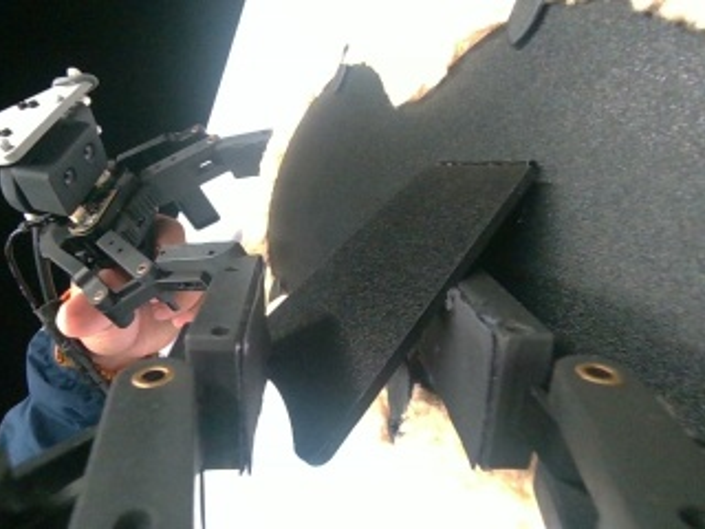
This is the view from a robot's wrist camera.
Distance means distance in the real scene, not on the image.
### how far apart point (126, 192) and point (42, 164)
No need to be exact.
4 cm

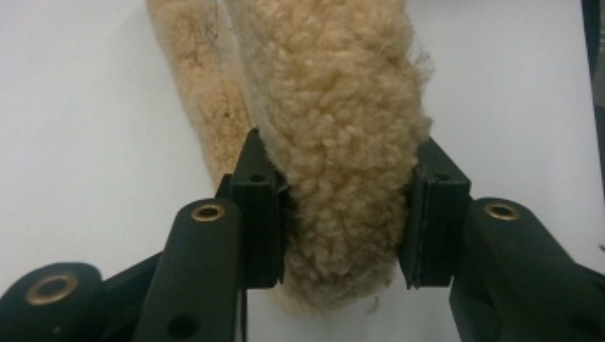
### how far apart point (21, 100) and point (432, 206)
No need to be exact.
31 cm

